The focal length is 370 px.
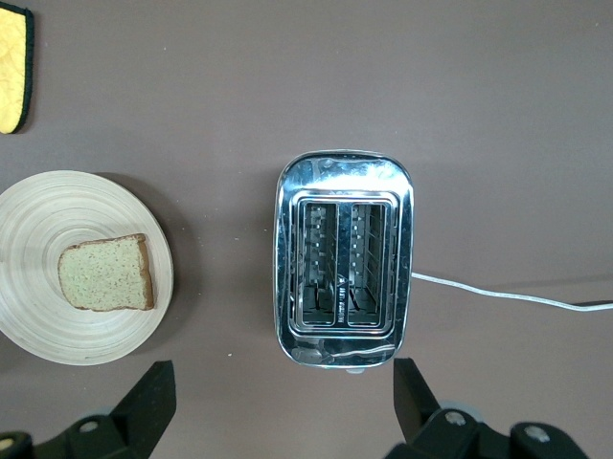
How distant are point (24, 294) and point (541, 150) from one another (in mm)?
849

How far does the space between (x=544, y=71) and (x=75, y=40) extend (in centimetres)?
71.0

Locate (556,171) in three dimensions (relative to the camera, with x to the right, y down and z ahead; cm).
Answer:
(38.7, -9.3, 57.5)

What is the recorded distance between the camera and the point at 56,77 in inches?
22.05

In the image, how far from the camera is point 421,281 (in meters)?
0.598

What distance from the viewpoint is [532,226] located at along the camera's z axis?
0.586m

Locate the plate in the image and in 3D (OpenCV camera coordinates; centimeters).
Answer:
(56, 202), at (-38.6, -4.4, 56.3)

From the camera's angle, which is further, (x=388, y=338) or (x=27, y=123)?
(x=27, y=123)

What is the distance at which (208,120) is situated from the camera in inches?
22.35

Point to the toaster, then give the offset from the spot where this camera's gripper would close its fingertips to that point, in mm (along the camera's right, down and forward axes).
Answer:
(344, 258), offset (50, -29, 250)

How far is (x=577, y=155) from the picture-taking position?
57.2 centimetres

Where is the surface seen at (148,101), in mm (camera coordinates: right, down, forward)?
(-245, -198, 564)

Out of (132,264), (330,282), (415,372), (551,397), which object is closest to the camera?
(415,372)

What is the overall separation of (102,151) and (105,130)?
33 millimetres

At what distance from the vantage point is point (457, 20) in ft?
1.793

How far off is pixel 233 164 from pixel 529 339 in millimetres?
563

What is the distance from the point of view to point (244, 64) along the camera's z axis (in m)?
0.556

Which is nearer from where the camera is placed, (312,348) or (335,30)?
(312,348)

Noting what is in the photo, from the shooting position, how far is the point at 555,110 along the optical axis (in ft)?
1.847
